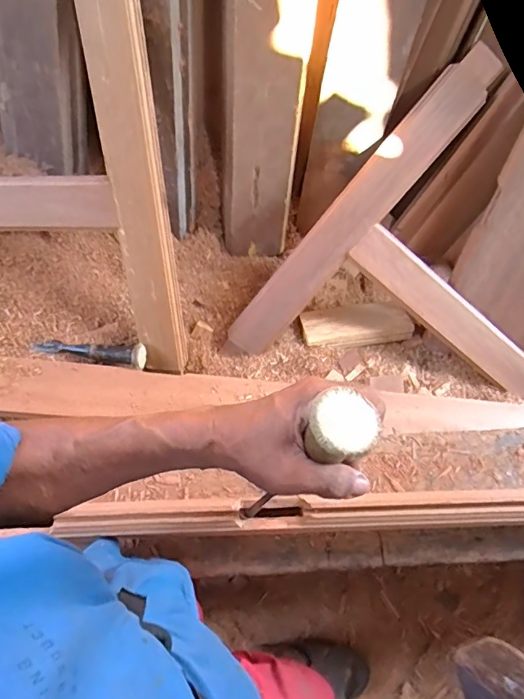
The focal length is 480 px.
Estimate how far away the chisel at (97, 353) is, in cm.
90.9
